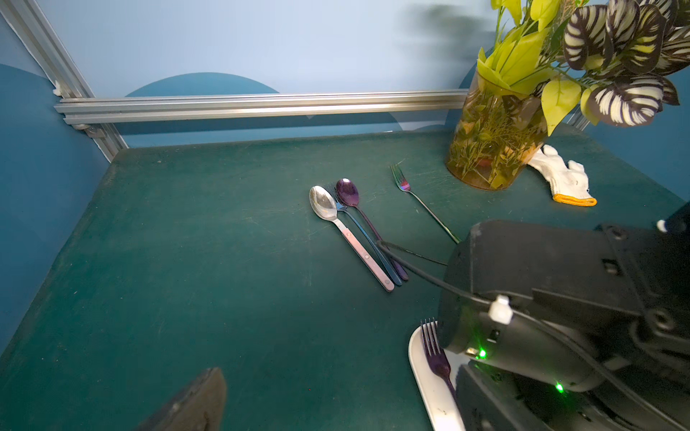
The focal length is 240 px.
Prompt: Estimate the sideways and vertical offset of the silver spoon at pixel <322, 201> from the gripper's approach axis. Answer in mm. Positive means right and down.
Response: [-30, 51]

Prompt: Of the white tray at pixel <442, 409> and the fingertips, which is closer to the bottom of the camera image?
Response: the white tray at pixel <442, 409>

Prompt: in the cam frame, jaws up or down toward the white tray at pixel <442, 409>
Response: down

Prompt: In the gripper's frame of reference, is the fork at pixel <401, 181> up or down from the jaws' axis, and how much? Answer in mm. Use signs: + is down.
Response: 45

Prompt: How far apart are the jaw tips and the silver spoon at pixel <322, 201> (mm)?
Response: 313

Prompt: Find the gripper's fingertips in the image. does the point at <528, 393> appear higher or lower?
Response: lower

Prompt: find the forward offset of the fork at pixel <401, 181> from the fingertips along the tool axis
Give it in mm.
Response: 390

